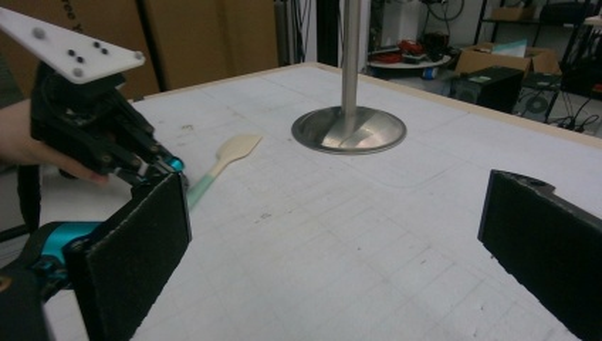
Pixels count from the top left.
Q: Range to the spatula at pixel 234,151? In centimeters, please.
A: 36.7
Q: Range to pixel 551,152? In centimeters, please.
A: 33.0
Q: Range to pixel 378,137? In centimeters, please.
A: 36.6
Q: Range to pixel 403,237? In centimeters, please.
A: 23.2
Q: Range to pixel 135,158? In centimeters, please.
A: 26.2
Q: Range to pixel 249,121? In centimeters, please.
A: 44.4
